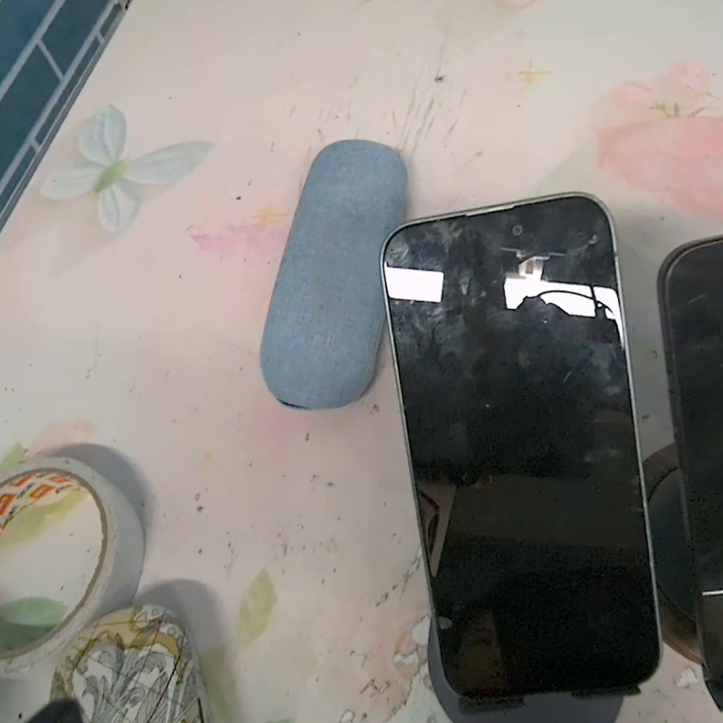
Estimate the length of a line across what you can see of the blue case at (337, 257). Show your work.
True span ≈ 15.7 cm
Edges: (310, 409), (359, 139)
Span in pixels = √((359 - 310)² + (409 - 139)²) = 274 px
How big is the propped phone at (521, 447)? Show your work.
True span ≈ 14.4 cm
Edges: (492, 207), (551, 693)
Span in pixels = √((551 - 492)² + (693 - 207)²) = 490 px
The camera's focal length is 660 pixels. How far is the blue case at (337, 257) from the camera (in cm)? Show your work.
Depth = focal length × true span / span in pixels = 660 × 15.7 / 274 = 37.8 cm
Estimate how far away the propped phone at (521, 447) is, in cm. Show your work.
Depth = focal length × true span / span in pixels = 660 × 14.4 / 490 = 19.4 cm
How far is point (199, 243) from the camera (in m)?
0.416
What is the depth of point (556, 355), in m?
0.202
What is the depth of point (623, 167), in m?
0.401
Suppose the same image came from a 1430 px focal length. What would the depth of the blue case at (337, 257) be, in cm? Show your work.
Depth = focal length × true span / span in pixels = 1430 × 15.7 / 274 = 81.9 cm
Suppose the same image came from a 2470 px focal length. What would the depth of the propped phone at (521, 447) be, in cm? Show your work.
Depth = focal length × true span / span in pixels = 2470 × 14.4 / 490 = 72.6 cm
